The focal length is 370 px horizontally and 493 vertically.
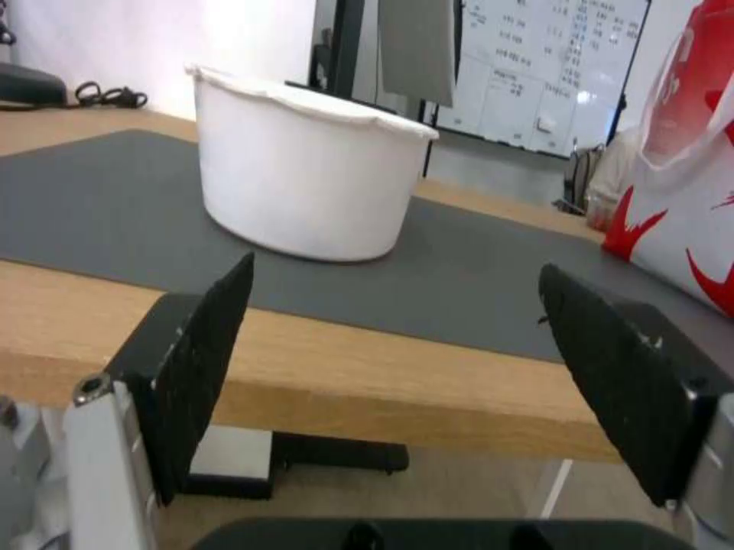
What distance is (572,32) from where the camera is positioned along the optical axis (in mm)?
2685

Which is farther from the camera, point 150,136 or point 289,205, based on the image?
point 150,136

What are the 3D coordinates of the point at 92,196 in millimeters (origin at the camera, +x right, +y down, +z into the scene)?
(-234, -52, 313)

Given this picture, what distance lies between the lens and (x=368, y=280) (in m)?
0.304

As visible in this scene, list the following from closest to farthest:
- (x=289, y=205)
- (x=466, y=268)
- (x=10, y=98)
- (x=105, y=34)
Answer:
1. (x=289, y=205)
2. (x=466, y=268)
3. (x=10, y=98)
4. (x=105, y=34)

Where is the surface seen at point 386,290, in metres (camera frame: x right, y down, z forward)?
(0.016, 0.008, 0.300)

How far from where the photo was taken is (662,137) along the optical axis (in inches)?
19.64

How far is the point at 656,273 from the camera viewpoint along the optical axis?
53.8 centimetres

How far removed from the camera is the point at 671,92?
48.6 cm

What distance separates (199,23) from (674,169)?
798mm

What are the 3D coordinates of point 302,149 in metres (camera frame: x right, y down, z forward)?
(-0.045, -0.068, 0.262)

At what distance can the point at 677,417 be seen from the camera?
0.255 ft

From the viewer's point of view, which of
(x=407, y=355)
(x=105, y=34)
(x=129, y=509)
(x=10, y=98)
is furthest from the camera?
(x=105, y=34)

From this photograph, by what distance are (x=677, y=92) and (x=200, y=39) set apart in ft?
2.558

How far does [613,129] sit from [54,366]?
3625 millimetres

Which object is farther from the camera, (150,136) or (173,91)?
(173,91)

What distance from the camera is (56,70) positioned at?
2.273ft

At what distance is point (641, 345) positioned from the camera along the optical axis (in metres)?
0.087

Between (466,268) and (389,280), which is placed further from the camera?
(466,268)

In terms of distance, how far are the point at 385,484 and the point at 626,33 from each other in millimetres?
3069

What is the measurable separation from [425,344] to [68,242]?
0.804 feet

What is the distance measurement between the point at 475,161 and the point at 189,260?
10.150 feet

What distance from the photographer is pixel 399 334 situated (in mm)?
253
